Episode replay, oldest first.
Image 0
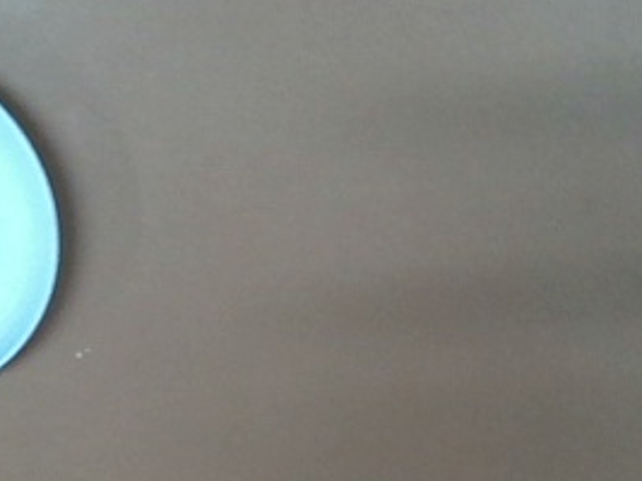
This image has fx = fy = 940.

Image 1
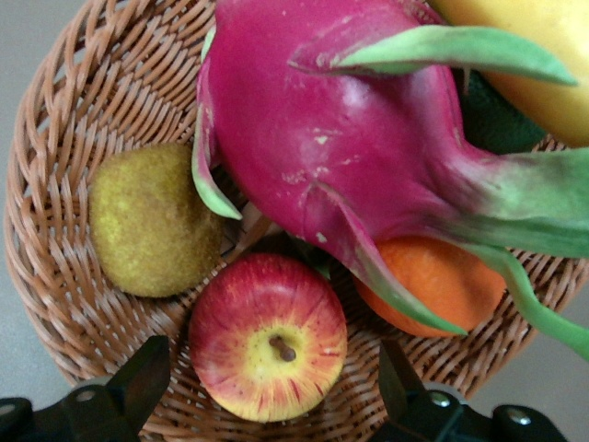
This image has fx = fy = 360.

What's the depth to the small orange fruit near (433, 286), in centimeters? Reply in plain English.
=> I'd say 14.8cm.
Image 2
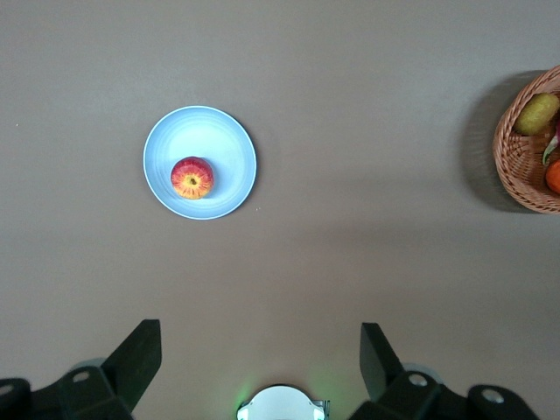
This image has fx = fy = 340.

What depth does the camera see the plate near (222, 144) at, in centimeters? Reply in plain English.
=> Maybe 60.4cm.
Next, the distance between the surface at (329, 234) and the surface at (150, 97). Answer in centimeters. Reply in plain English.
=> About 40.7cm apart.
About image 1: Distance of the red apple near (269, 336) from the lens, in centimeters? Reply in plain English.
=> Roughly 14.6cm from the viewpoint.
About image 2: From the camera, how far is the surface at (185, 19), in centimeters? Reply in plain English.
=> Roughly 56.2cm.
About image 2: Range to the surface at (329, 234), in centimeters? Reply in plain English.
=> Estimated at 65.0cm.
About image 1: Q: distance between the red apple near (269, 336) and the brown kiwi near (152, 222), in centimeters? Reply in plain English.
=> Straight line: 6.6cm.
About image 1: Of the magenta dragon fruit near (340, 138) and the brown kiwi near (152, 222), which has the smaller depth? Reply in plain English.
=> The magenta dragon fruit is closer.
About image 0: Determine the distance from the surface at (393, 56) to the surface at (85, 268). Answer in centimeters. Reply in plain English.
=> I'd say 21.0cm.
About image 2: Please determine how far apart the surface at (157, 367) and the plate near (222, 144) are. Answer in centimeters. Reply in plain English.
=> They're about 49.9cm apart.
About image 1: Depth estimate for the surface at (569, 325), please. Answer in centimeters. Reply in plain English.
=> 13.1cm, roughly.
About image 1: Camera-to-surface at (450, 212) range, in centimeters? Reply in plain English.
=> 12.4cm, roughly.
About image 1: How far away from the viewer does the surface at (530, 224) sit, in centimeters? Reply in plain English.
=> Roughly 11.5cm.
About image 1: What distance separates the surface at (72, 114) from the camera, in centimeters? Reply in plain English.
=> It's about 14.4cm away.
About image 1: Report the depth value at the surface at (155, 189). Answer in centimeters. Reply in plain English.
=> Maybe 14.3cm.
